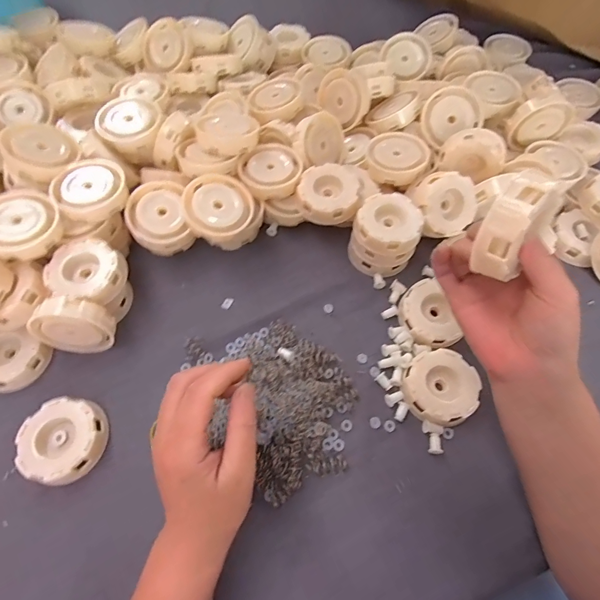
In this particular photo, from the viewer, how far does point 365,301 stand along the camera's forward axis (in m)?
0.39

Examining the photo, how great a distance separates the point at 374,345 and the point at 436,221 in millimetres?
143

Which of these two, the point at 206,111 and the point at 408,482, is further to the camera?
the point at 206,111

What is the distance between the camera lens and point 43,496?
30.3cm

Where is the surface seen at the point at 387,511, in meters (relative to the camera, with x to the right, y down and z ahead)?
(0.071, 0.171, 0.297)

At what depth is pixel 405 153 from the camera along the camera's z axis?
0.40 m

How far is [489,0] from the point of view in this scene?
0.54 m

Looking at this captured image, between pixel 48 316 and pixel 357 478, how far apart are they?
0.971ft

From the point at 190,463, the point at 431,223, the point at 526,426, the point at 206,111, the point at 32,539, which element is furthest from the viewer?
the point at 206,111

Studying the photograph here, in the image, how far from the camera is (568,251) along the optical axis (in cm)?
39.9

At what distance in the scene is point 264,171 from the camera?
1.282ft

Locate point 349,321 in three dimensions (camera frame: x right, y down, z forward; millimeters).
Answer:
(51, 22, 376)

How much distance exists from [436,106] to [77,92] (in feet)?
1.31

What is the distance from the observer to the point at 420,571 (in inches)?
10.90

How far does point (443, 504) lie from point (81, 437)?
0.30 meters

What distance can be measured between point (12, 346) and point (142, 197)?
0.19 m

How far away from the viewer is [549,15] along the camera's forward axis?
52.0 centimetres

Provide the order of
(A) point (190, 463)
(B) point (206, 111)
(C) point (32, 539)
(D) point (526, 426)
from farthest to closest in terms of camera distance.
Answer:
(B) point (206, 111)
(C) point (32, 539)
(D) point (526, 426)
(A) point (190, 463)

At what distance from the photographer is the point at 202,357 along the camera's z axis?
0.35 metres

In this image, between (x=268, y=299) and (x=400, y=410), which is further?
(x=268, y=299)

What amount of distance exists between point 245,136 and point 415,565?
42.0 centimetres

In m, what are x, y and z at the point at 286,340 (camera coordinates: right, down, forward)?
(-0.013, 0.039, 0.356)

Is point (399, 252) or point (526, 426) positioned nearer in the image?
point (526, 426)
